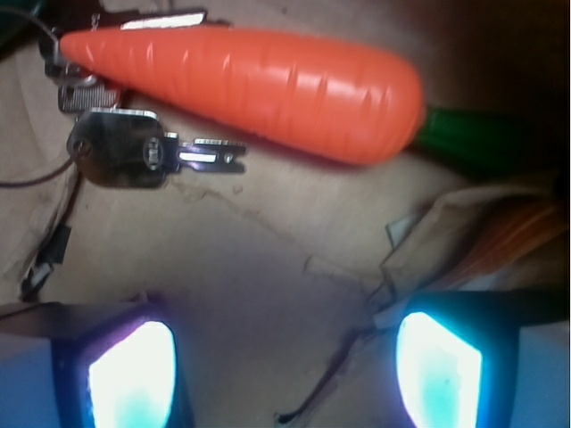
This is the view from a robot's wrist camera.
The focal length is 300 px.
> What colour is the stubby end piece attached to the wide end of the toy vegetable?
It is dark green.
> How far is the surface at (x=230, y=407) located from the carrot at pixel (x=260, y=89)? Use a full sentence.
As the crow flies, the surface at (x=230, y=407) to the carrot at pixel (x=260, y=89) is 10.0 centimetres.
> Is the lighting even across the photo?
No, there are two very bright, bluish-white glowing areas near the bottom while other parts are dim.
> Okay, the surface at (x=360, y=196) versus the carrot at pixel (x=260, y=89): which one's closer to the camera? Use a full sentence.
Of the carrot at pixel (x=260, y=89) and the surface at (x=360, y=196), the one nearer the lens is the carrot at pixel (x=260, y=89).
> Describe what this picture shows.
A shiny orange toy carrot lies beside some metal keys on a worn, light brown surface, with two brightly glowing gripper fingers at the bottom.
